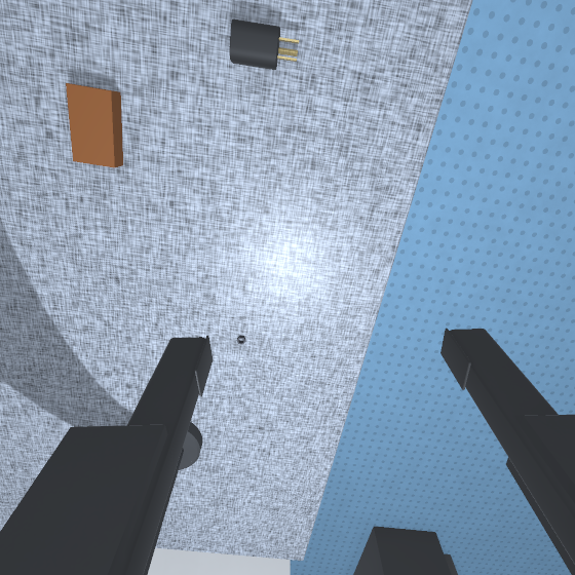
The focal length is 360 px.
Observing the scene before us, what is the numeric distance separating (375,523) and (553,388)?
3.243ft

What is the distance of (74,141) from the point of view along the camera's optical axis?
324 millimetres

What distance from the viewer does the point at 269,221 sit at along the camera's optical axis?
1.238 ft

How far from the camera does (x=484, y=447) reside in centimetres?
146.1

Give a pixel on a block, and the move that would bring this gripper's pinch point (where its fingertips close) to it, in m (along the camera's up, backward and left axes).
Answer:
[96, 125], offset (0.164, -0.193, 0.184)

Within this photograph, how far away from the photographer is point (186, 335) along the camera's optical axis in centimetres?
43.7

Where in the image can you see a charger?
(258, 44)

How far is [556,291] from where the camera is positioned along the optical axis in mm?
1160

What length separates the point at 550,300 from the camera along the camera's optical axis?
3.853 ft

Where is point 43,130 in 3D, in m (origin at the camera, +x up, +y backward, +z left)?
(0.149, -0.339, 0.231)

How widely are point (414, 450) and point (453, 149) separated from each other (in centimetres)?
115.6

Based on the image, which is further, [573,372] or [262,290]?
[573,372]

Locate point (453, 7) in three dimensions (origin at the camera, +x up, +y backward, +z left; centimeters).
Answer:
(23.5, -30.0, -13.9)

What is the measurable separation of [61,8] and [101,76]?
0.054m

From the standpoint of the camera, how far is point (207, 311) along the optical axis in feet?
1.389

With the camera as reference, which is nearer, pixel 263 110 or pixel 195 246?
pixel 263 110

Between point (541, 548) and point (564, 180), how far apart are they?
1.821 m

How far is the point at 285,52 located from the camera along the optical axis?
30.4cm

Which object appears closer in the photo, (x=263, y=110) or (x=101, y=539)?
(x=101, y=539)
